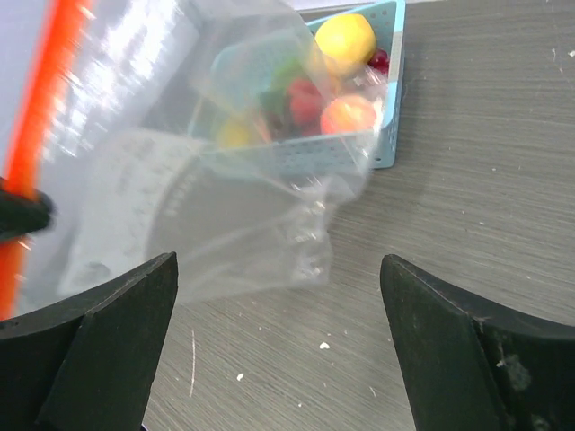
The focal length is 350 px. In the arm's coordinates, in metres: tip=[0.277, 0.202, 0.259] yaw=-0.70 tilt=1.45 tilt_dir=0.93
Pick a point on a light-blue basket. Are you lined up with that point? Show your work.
Light-blue basket: pixel (334, 153)
Going straight down, the gripper lands at: (395, 359)
Error right in the picture: about -0.021 m
Error up in the picture: about 0.220 m
Picture right, in the arm's axes = (cos(yaw), sin(yaw)) = (cos(-0.70), sin(-0.70)) = (0.765, -0.644)
Picture up, in the arm's axes = (-sin(yaw), cos(yaw)) = (0.644, 0.765)
Move = error right * picture right + error up * picture up = -0.021 * (0.765, -0.644) + 0.220 * (0.644, 0.765) = (0.126, 0.182) m
Goal = tip + move = (0.277, 0.202) + (0.126, 0.182) = (0.403, 0.384) m
Length of the move = sqrt(0.126^2 + 0.182^2) = 0.221 m
Lined up (within 0.02 m)? 0.221 >= 0.02, so no
